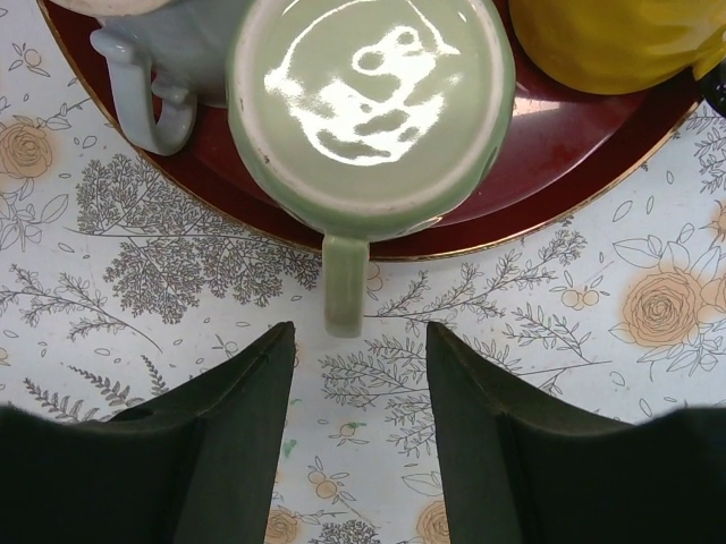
Relative to the camera, the spot at <590, 79> sits at a depth of 17.8 cm.
From the lens, the spot at <383, 151> is about 11.8 cm away.
Between the spot at <535, 112> and the spot at <300, 346>, the object deeper in the scene is the spot at <300, 346>.
